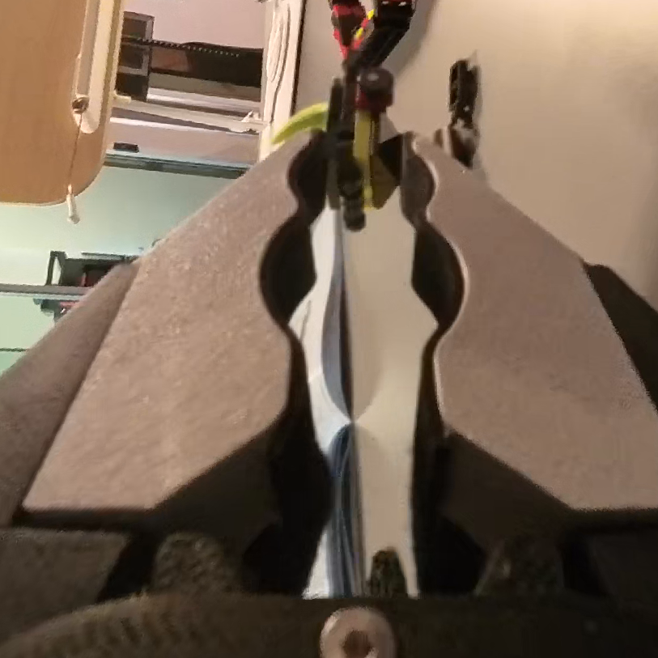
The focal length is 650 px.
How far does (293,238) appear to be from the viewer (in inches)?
4.03

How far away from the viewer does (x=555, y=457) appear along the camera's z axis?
0.234 feet

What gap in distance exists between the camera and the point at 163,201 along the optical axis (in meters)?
4.576

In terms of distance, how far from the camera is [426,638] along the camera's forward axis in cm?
5.6

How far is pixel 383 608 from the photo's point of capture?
0.058 m

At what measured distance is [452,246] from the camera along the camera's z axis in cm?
9.7

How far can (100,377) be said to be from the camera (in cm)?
8.2

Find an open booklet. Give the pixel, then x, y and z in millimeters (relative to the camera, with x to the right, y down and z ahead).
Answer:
(347, 354), at (11, 7, 327)

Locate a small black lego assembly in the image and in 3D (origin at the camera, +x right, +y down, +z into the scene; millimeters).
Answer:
(360,135), at (7, -42, 131)

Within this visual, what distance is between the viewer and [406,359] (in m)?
0.248
